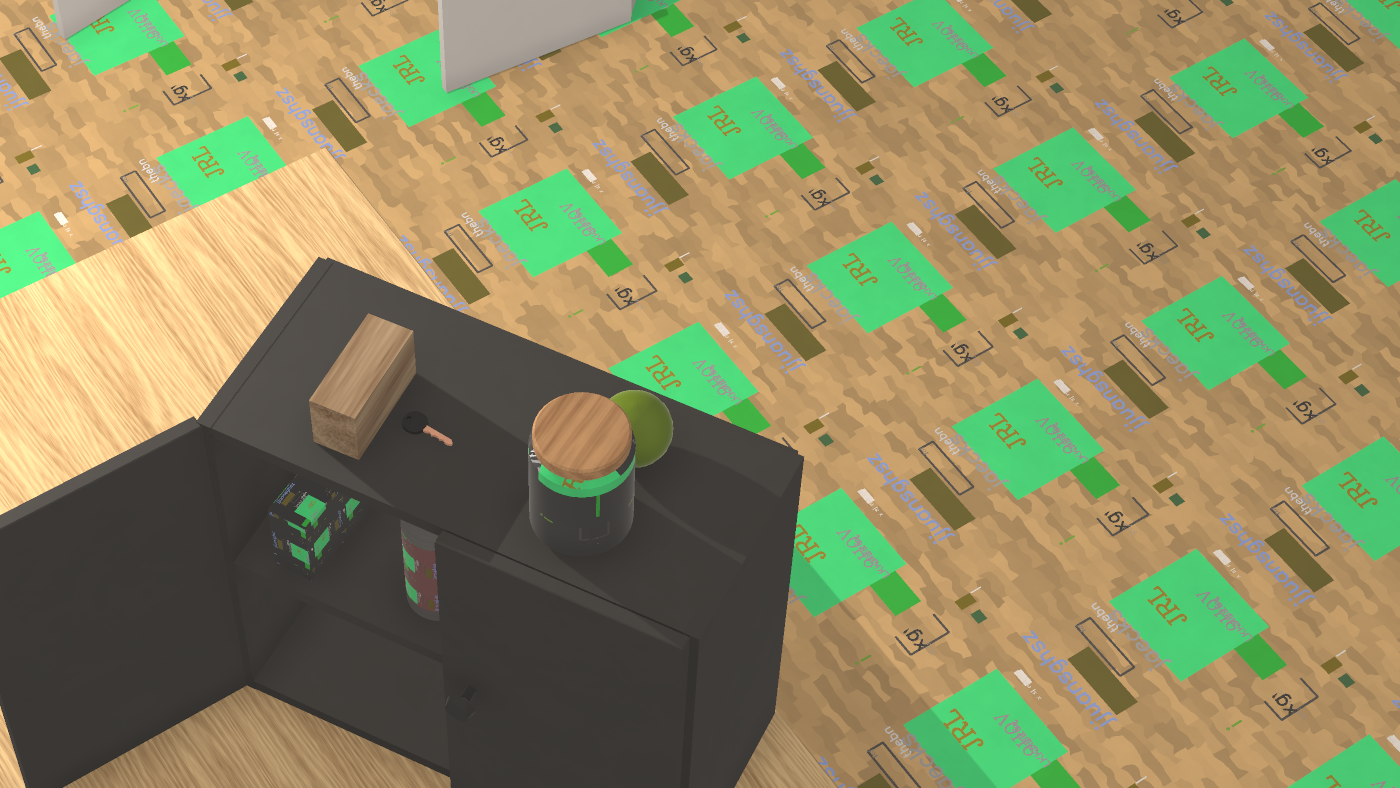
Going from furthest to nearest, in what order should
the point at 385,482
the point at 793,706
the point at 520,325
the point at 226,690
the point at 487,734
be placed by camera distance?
1. the point at 520,325
2. the point at 793,706
3. the point at 226,690
4. the point at 487,734
5. the point at 385,482

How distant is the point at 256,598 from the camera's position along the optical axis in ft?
8.924

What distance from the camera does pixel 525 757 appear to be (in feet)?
8.595

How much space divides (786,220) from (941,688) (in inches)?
31.08

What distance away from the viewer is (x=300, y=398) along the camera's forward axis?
248.3 cm

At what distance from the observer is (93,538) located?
2.480 metres

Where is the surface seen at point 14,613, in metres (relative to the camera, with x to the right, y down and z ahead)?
(-0.599, 0.192, 2.486)

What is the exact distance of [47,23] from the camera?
422.8 centimetres

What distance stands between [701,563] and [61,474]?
2.856 feet

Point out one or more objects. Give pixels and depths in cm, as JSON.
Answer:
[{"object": "key", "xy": [421, 426], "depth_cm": 246.6}, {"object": "jar", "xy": [581, 474], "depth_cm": 229.8}]

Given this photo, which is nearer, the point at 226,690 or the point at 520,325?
the point at 226,690

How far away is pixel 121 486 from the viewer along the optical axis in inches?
96.53

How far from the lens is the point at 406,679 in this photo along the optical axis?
110.49 inches

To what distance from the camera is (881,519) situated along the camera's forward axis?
12.298ft

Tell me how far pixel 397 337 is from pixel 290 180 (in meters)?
0.805

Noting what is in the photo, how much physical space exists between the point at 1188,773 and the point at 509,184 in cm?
128.7

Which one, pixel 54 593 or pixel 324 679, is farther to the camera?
pixel 324 679

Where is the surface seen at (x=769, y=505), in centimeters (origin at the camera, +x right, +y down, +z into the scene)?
(5.9, 9.5, 243.3)
